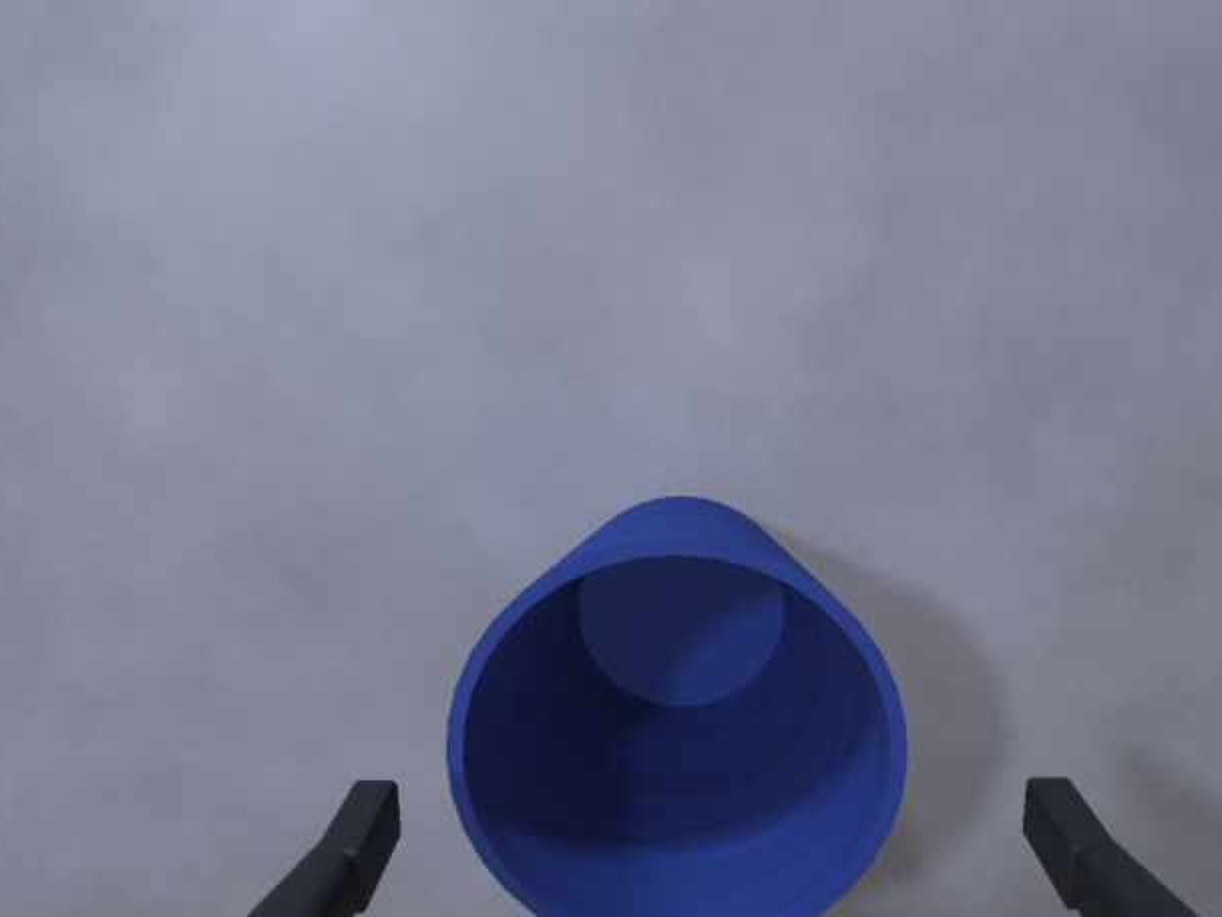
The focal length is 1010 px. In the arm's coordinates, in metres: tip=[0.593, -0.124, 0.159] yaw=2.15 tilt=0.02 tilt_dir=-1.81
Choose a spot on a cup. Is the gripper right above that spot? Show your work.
Cup: at (676, 739)
Where the gripper would land: (704, 605)
Gap right in the image ≈ -0.007 m
Gap up in the image ≈ -0.030 m
Image right, in the arm's axes = (cos(yaw), sin(yaw)) = (cos(2.15), sin(2.15)) = (-0.547, 0.837)
Image up, in the arm's axes = (-sin(yaw), cos(yaw)) = (-0.837, -0.547)
Move = gap right × image right + gap up × image up = -0.007 × (-0.547, 0.837) + (-0.030) × (-0.837, -0.547) = (0.029, 0.011) m
Goal = tip + move = (0.593, -0.124) + (0.029, 0.011) = (0.622, -0.113) m
Distance to move = √(0.029² + 0.011²) = 0.031 m
Lined up (within 0.02 m)? 0.031 ≥ 0.02, so no
